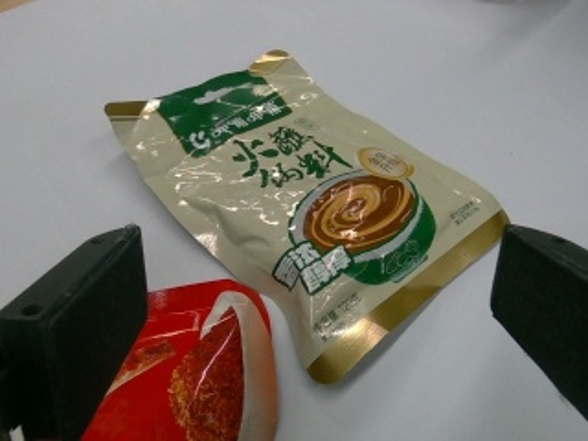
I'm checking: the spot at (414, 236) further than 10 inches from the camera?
No
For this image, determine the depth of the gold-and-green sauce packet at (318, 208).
About 7.1 inches
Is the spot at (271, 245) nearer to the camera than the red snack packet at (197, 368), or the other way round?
The red snack packet at (197, 368)
